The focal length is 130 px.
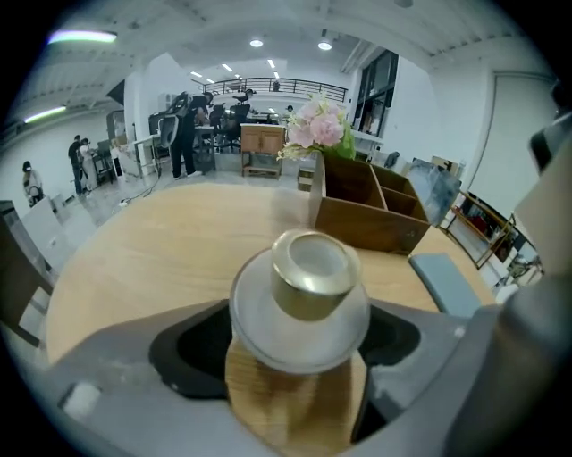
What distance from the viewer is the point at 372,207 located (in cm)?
14.9

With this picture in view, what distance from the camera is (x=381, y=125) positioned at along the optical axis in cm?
260.9

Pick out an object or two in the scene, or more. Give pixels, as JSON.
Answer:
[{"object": "shiny gold cylindrical cap", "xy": [313, 272]}, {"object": "container", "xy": [302, 303]}]

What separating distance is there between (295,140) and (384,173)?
175 millimetres

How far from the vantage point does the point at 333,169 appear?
216 millimetres

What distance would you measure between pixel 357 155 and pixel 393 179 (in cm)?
344.2

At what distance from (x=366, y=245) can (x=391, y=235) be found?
39 millimetres

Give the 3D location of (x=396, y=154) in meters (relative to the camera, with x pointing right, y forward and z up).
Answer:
(1.852, 1.771, 1.319)

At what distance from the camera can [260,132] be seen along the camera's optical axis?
1466mm

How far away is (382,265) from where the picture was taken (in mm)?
171

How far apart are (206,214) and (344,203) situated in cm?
22.2

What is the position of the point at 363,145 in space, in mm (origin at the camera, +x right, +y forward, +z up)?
(1461, 2188, 1677)

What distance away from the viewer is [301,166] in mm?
2028

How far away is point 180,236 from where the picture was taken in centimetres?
16.7

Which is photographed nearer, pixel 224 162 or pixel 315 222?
pixel 315 222

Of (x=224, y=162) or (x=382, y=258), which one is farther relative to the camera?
(x=224, y=162)

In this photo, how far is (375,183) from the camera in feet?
0.633

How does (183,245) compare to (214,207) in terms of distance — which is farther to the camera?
(214,207)
